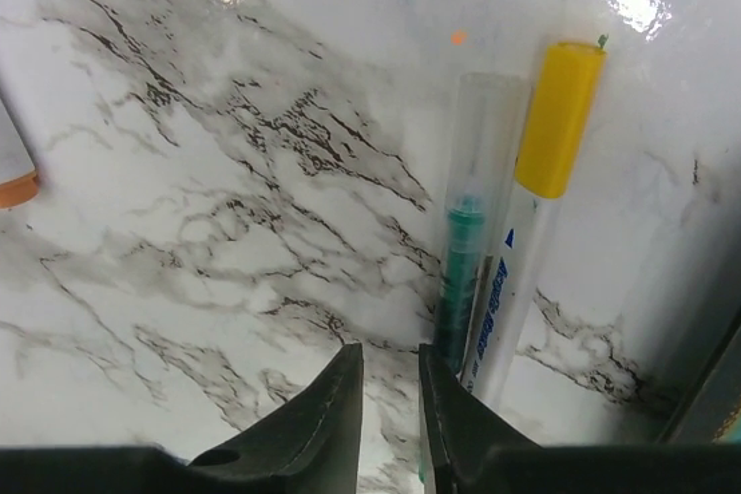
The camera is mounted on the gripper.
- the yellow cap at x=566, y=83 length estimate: 31 millimeters.
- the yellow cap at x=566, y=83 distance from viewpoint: 105 millimeters.
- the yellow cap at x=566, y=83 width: 11 millimeters.
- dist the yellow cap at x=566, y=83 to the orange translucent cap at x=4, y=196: 132 millimeters.
